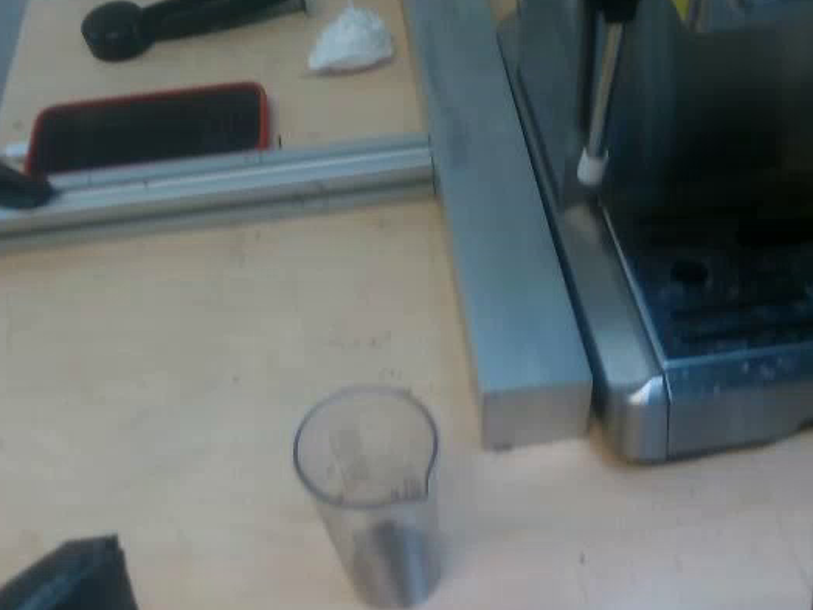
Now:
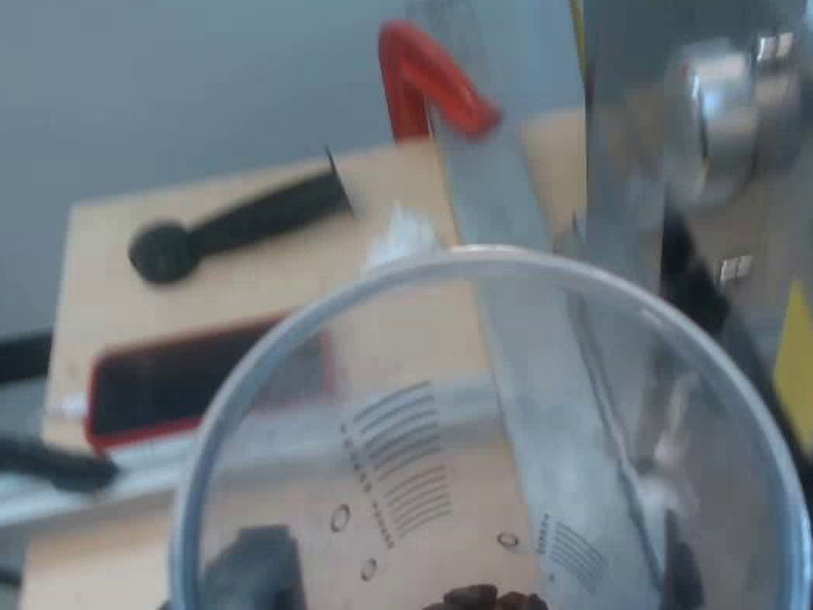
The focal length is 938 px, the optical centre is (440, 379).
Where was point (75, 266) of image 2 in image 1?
[29, 38]
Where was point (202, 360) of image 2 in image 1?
[145, 118]
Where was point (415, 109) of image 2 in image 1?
out of view
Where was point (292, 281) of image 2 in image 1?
[241, 63]
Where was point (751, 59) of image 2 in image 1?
out of view
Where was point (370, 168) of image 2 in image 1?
out of view
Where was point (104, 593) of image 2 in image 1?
[34, 307]
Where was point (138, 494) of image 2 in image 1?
[74, 217]
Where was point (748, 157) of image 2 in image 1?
out of view
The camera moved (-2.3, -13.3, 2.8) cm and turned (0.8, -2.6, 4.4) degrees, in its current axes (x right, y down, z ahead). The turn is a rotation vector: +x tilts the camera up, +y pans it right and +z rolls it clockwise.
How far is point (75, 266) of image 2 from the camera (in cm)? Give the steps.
Match in image 1: (29, 38)
Lens distortion: small
Corrected for the turn = (29, 38) rotated by (-0.8, 2.6, -4.4) degrees = (57, 89)
Parallax in y = 89 - 266 = -177 px
Pixels from centre = 89 - 379 = -290 px
Depth = (focal length * move down - pixels from centre * move ahead) / parallax = (938 * (-13.3) - (-290) * 2.8) / (-177) = (-12475.4 - (-812)) / (-177) = -11663.4 / (-177) = 65.9 cm
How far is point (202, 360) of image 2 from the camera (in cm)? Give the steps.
Match in image 1: (145, 118)
Lens distortion: small
Corrected for the turn = (145, 118) rotated by (-0.8, 2.6, -4.4) degrees = (174, 157)
Parallax in y = 157 - 360 = -203 px
Pixels from centre = 157 - 379 = -222 px
Depth = (focal length * move down - pixels from centre * move ahead) / parallax = (938 * (-13.3) - (-222) * 2.8) / (-203) = (-12475.4 - (-621.6)) / (-203) = -11853.8 / (-203) = 58.4 cm
